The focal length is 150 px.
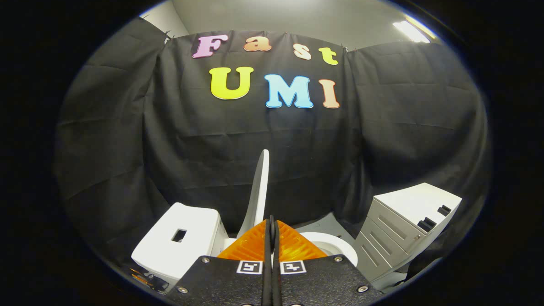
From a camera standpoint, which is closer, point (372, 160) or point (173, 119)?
point (173, 119)

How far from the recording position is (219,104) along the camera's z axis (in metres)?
0.927

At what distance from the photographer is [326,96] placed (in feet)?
3.728

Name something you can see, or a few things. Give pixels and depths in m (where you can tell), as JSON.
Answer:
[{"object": "white drawer cabinet", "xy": [404, 225]}, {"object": "toilet lid", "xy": [260, 193]}, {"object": "black mounting plate", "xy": [216, 286]}, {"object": "black cloth wall", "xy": [160, 138], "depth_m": 0.789}, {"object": "white cistern", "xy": [179, 243], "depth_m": 0.236}, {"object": "grey floor", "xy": [321, 225], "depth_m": 1.135}]

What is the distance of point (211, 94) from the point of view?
2.974ft

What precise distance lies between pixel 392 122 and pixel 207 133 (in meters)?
1.372

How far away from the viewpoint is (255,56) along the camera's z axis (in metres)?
0.993

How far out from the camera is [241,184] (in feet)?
3.241

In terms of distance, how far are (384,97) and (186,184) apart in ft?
5.624

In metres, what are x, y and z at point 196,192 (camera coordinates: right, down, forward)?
(-0.513, 0.300, 0.893)

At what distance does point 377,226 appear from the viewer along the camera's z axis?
1.522 ft

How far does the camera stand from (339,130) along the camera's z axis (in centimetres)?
119.3

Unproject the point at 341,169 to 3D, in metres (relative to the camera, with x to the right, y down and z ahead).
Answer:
(0.628, 0.167, 1.246)

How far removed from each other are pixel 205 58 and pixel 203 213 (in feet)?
4.032

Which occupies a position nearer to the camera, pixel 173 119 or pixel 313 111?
pixel 173 119

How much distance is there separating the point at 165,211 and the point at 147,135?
592mm

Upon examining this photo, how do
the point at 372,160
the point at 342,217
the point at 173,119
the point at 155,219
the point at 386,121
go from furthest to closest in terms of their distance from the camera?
the point at 342,217
the point at 372,160
the point at 386,121
the point at 173,119
the point at 155,219

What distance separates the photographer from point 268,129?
40.21 inches
